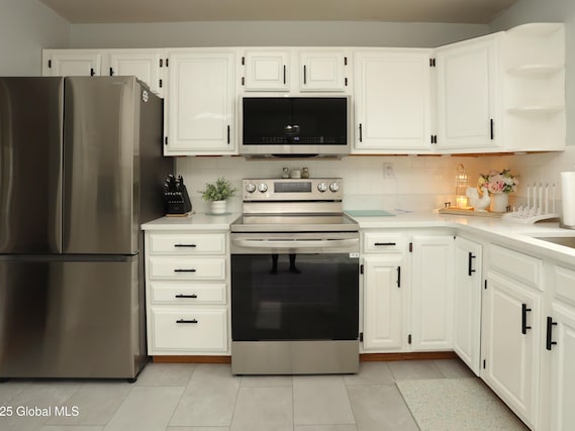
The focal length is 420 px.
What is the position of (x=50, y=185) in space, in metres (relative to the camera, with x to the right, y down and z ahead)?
(-1.35, -0.17, 2.43)

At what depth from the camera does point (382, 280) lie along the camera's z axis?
261cm

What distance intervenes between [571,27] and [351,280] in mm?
1958

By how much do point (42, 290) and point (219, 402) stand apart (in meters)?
1.21

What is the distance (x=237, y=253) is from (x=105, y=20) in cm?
216

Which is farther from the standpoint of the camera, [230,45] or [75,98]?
[230,45]

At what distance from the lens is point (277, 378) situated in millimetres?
2548

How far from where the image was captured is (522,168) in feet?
9.57

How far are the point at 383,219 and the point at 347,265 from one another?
1.40 ft

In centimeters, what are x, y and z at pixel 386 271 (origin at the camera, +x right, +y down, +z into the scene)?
(62, 35, 261)

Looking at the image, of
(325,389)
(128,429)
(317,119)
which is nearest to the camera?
(128,429)

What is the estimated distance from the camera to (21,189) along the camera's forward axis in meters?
2.44

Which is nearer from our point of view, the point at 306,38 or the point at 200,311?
the point at 200,311

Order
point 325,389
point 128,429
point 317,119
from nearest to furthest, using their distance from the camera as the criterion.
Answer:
1. point 128,429
2. point 325,389
3. point 317,119

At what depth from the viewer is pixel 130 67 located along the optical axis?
9.73 ft

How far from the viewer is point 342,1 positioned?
114 inches

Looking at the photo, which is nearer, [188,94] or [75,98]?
[75,98]

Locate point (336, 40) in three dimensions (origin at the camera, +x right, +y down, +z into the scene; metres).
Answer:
(0.38, -1.36, 3.25)

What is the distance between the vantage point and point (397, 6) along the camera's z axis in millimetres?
2960

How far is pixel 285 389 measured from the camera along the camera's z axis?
2.41 metres

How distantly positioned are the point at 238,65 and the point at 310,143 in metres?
0.75

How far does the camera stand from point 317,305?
2.54 meters

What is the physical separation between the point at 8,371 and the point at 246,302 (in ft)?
4.70
